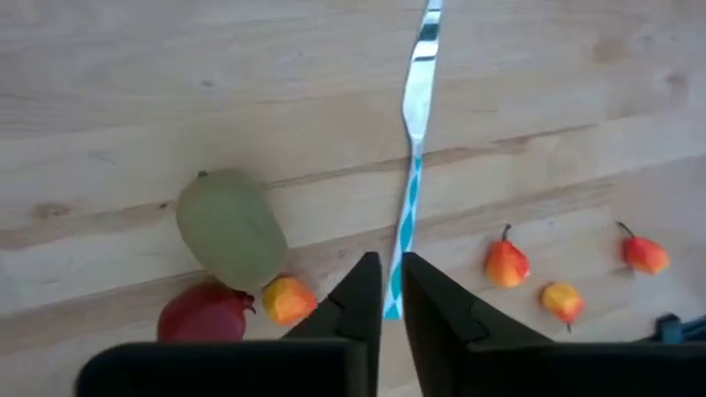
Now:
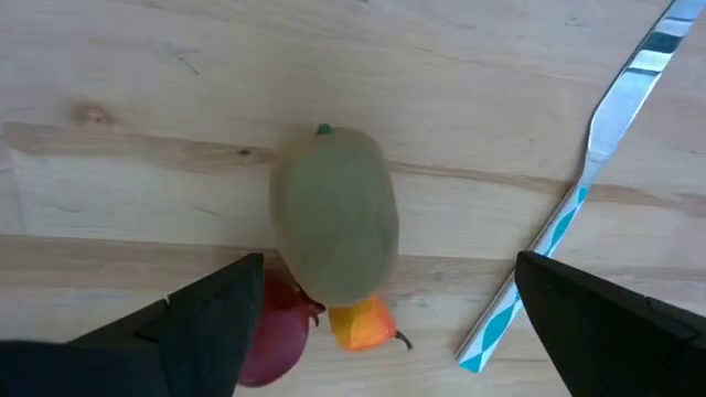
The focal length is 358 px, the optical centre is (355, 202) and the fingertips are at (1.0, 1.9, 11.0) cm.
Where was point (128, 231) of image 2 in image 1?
[96, 284]
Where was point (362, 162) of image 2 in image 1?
[234, 186]
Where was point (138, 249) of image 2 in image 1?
[107, 296]
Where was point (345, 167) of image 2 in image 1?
[221, 193]
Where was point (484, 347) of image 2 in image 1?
[395, 297]
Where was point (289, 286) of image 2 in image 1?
[224, 290]
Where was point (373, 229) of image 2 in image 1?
[257, 235]
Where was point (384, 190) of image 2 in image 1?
[258, 204]
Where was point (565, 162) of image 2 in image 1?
[400, 144]
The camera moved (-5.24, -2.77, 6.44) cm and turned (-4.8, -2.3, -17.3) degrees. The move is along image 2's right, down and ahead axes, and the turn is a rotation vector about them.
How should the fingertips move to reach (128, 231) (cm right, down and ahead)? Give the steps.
Same point in image 1: (96, 284)
Lens distortion: small
Without the rotation = (96, 284) rotated by (4.8, 2.3, 17.3) degrees = (111, 176)
Parallax in y = 176 - 231 = -55 px
Pixels from centre = 176 - 202 = -26 px
Depth = (focal length × move down - pixels from centre × move ahead) / parallax = (358 × (-2.77) - (-26) × 6.44) / (-55) = (-991.66 - (-167.44)) / (-55) = -824.22 / (-55) = 15.0 cm
Right of the camera = (x - centre x) × depth / focal length = (128 - 355) × 15.0 / 358 = -9.5 cm
Down from the camera = (y - centre y) × depth / focal length = (231 - 202) × 15.0 / 358 = 1.2 cm
Offset = (right, down, depth) - fingertips = (-9.5, 1.2, 15.0) - (1.0, 1.9, 11.0) = (-10.5, -0.7, 4.0) cm
Between the fingers? no
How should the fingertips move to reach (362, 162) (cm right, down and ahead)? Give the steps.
Same point in image 1: (234, 186)
Lens distortion: small
Without the rotation = (234, 186) rotated by (4.8, 2.3, 17.3) degrees = (263, 123)
Parallax in x = 263 - 362 = -99 px
Pixels from centre = 263 - 355 = -92 px
Depth = (focal length × move right - pixels from centre × move ahead) / parallax = (358 × (-5.24) - (-92) × 6.44) / (-99) = (-1875.92 - (-592.48)) / (-99) = -1283.44 / (-99) = 13.0 cm
Right of the camera = (x - centre x) × depth / focal length = (362 - 355) × 13.0 / 358 = 0.3 cm
Down from the camera = (y - centre y) × depth / focal length = (162 - 202) × 13.0 / 358 = -1.5 cm
Offset = (right, down, depth) - fingertips = (0.3, -1.5, 13.0) - (1.0, 1.9, 11.0) = (-0.7, -3.4, 2.0) cm
Between the fingers? no
